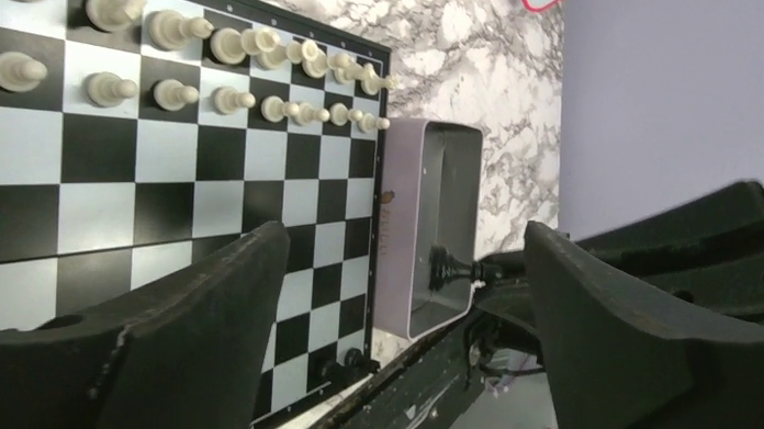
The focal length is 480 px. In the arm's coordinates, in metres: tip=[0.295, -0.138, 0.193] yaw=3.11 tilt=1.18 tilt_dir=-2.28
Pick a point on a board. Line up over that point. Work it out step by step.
Board: at (110, 192)
Going straight down, the gripper lands at: (141, 197)
Gap right in the image ≈ -0.014 m
Gap up in the image ≈ 0.004 m
Image right, in the arm's axes = (cos(yaw), sin(yaw)) = (cos(3.11), sin(3.11)) = (-1.000, 0.032)
Image up, in the arm's axes = (-sin(yaw), cos(yaw)) = (-0.032, -1.000)
Move = gap right × image right + gap up × image up = -0.014 × (-1.000, 0.032) + 0.004 × (-0.032, -1.000) = (0.014, -0.004) m
Target = tip + move = (0.295, -0.138) + (0.014, -0.004) = (0.309, -0.142) m
Length of the move = √(0.014² + (-0.004)²) = 0.015 m
Lined up before moving (within 0.02 m)? 0.015 < 0.02, so yes
